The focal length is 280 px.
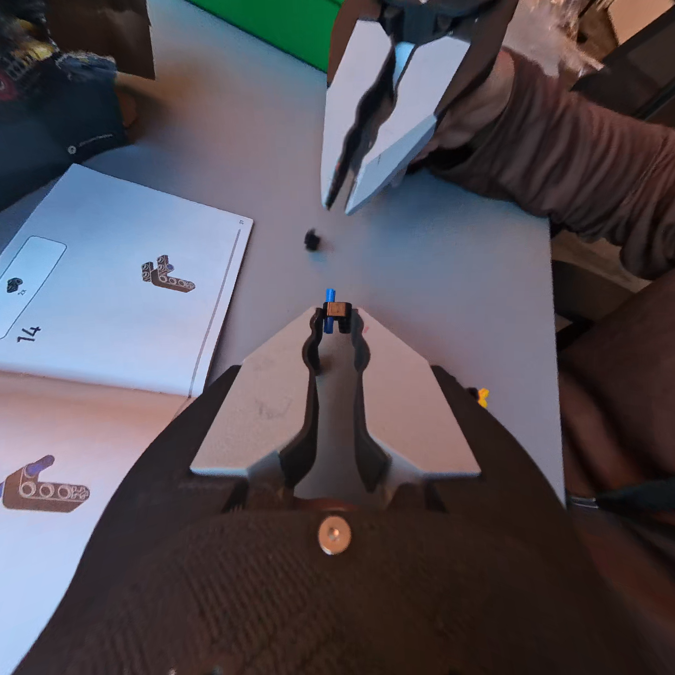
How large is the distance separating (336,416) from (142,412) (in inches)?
3.60

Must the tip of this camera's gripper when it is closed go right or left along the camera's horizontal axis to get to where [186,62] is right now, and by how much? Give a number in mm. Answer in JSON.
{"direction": "left", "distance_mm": 120}

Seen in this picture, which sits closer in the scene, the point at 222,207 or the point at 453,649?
the point at 453,649

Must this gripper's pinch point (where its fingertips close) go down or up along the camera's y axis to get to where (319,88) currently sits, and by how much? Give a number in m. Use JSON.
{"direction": "up", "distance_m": 0.222}

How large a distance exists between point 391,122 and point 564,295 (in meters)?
0.34

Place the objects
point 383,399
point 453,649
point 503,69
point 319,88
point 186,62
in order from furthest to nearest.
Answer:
point 319,88
point 186,62
point 503,69
point 383,399
point 453,649

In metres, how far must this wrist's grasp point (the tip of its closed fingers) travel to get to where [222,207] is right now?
0.11

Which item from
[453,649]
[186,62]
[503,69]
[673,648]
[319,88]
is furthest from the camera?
[319,88]

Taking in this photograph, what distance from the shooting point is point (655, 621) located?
16.6cm

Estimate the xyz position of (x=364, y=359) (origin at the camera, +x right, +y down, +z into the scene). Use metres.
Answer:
(0.010, 0.008, 0.103)

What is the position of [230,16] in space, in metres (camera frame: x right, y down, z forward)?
(-0.097, -0.289, 0.255)

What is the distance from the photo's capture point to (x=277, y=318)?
0.559 ft

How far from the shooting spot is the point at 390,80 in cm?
16.4

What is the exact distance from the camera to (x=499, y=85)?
20.8 centimetres

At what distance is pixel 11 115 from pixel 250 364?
16.0 centimetres

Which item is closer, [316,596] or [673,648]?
[316,596]

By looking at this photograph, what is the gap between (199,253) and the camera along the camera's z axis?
0.549 feet

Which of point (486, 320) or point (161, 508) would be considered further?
point (486, 320)

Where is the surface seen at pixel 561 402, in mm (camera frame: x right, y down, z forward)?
(219, 63, 277)

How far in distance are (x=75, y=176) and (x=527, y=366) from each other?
32.4cm

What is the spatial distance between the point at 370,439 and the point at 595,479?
0.873 ft

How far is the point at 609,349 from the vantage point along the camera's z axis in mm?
267

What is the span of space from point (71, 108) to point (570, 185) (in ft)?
1.25

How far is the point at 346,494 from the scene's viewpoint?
0.15 m

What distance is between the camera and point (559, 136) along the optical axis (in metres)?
0.25

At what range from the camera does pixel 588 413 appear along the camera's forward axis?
0.836 ft

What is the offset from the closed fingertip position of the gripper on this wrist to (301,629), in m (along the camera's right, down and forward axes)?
(-0.005, 0.056, -0.112)
